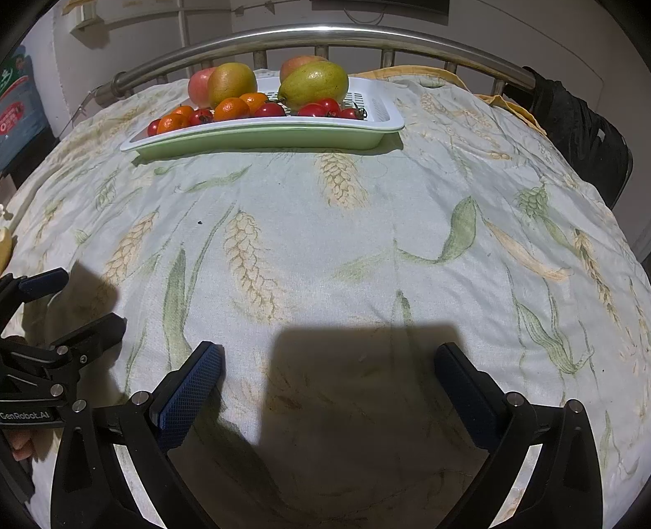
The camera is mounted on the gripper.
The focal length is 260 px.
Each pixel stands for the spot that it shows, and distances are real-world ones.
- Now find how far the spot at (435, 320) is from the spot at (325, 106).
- approx. 8.9 inches
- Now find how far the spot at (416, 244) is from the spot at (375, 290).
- approx. 1.7 inches
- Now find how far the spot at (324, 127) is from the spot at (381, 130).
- approx. 1.9 inches
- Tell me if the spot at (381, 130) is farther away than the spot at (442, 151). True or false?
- false
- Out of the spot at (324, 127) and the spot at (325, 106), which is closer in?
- the spot at (324, 127)
